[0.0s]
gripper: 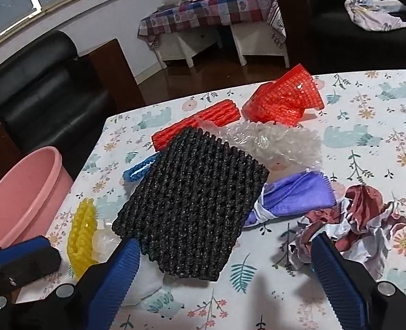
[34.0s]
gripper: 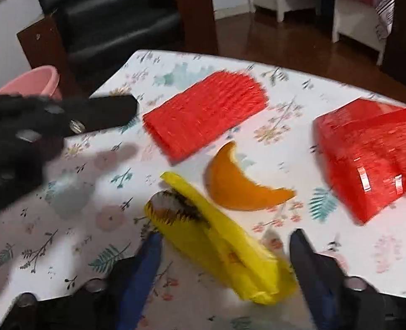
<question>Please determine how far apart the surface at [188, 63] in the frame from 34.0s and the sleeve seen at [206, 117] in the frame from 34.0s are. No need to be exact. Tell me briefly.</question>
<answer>roughly 111 millimetres</answer>
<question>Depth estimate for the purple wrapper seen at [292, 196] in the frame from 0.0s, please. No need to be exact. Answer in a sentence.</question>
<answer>The depth is 187 millimetres.</answer>
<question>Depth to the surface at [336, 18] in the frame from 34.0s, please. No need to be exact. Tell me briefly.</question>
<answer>Looks like 1193 millimetres.</answer>
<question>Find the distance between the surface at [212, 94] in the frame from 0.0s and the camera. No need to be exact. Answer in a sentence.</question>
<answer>I'd estimate 368 millimetres.</answer>
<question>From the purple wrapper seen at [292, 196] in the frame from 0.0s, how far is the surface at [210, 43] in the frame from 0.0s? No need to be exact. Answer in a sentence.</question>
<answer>They're about 2181 millimetres apart.</answer>
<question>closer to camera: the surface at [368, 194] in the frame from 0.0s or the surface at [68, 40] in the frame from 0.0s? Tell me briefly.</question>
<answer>Going with the surface at [368, 194] in the frame from 0.0s.</answer>
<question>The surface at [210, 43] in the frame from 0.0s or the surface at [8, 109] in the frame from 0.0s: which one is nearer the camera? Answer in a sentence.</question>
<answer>It looks like the surface at [8, 109] in the frame from 0.0s is nearer.</answer>
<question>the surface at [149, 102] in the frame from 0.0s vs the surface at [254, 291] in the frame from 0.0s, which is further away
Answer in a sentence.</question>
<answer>The surface at [149, 102] in the frame from 0.0s is farther.</answer>
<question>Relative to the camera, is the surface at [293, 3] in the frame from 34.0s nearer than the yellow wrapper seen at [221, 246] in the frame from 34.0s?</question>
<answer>No</answer>
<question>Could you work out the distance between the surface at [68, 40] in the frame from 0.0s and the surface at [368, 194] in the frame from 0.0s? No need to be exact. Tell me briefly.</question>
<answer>About 1841 millimetres apart.</answer>
